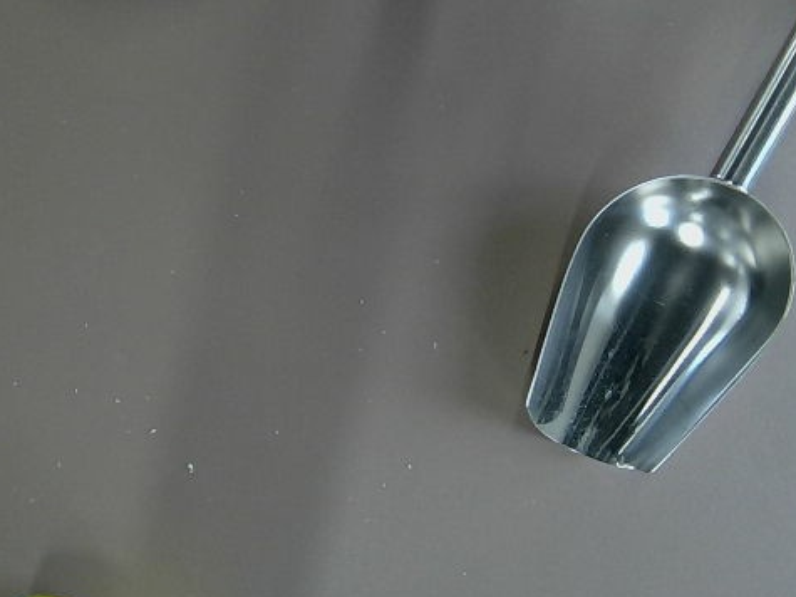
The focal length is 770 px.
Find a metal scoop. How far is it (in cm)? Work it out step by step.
Pixel: (674, 294)
Opposite edges: (656, 179), (792, 281)
Span in the image = √((792 − 656)² + (281 − 179)²) = 170 px
Real span ≈ 7.4 cm
Depth = focal length × real span ÷ span in the image = 770 × 7.4 ÷ 170 = 33.5 cm
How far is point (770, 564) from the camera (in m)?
0.387
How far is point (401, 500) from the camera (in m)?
0.396
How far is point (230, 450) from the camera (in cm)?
40.0
